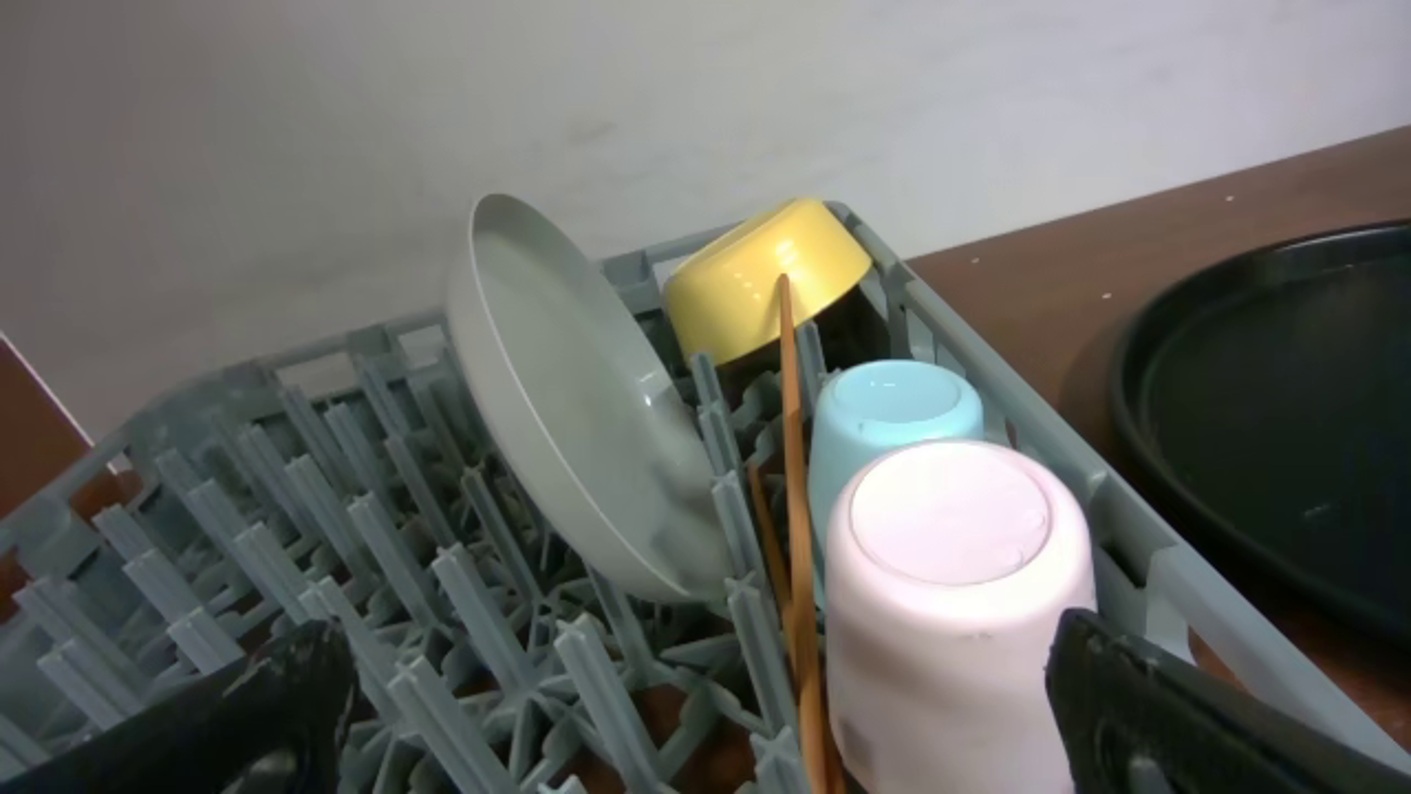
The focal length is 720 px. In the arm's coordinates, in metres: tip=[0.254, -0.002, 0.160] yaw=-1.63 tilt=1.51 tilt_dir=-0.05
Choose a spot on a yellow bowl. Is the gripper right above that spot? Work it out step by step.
Yellow bowl: at (790, 241)
Where the gripper would land: below the picture
Error right in the picture ≈ 0.033 m
Error up in the picture ≈ 0.276 m
Picture right, in the arm's axes = (cos(yaw), sin(yaw)) = (cos(-1.63), sin(-1.63)) = (-0.059, -0.998)
Picture up, in the arm's axes = (-sin(yaw), cos(yaw)) = (0.998, -0.059)
Move = error right · picture right + error up · picture up = 0.033 · (-0.059, -0.998) + 0.276 · (0.998, -0.059) = (0.274, -0.049) m
New position = tip + move = (0.254, -0.002) + (0.274, -0.049) = (0.528, -0.051) m
Length of the move = √(0.274² + (-0.049)²) = 0.278 m
Lined up (within 0.02 m)? 0.278 ≥ 0.02, so no
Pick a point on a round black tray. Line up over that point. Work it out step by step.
Round black tray: at (1262, 371)
Where the gripper would land: below the picture
Error right in the picture ≈ 0.259 m
Error up in the picture ≈ 0.263 m
Picture right, in the arm's axes = (cos(yaw), sin(yaw)) = (cos(-1.63), sin(-1.63)) = (-0.059, -0.998)
Picture up, in the arm's axes = (-sin(yaw), cos(yaw)) = (0.998, -0.059)
Move = error right · picture right + error up · picture up = 0.259 · (-0.059, -0.998) + 0.263 · (0.998, -0.059) = (0.247, -0.274) m
New position = tip + move = (0.254, -0.002) + (0.247, -0.274) = (0.501, -0.276) m
Length of the move = √(0.247² + (-0.274)²) = 0.369 m
Already lined up (within 0.02 m)? 0.369 ≥ 0.02, so no
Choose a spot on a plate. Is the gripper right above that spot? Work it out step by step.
Plate: at (589, 422)
Where the gripper would land: below the picture
Error right in the picture ≈ -0.074 m
Error up in the picture ≈ 0.212 m
Picture right, in the arm's axes = (cos(yaw), sin(yaw)) = (cos(-1.63), sin(-1.63)) = (-0.059, -0.998)
Picture up, in the arm's axes = (-sin(yaw), cos(yaw)) = (0.998, -0.059)
Move = error right · picture right + error up · picture up = -0.074 · (-0.059, -0.998) + 0.212 · (0.998, -0.059) = (0.216, 0.061) m
New position = tip + move = (0.254, -0.002) + (0.216, 0.061) = (0.470, 0.059) m
Length of the move = √(0.216² + 0.061²) = 0.224 m
Lined up (within 0.02 m)? 0.224 ≥ 0.02, so no
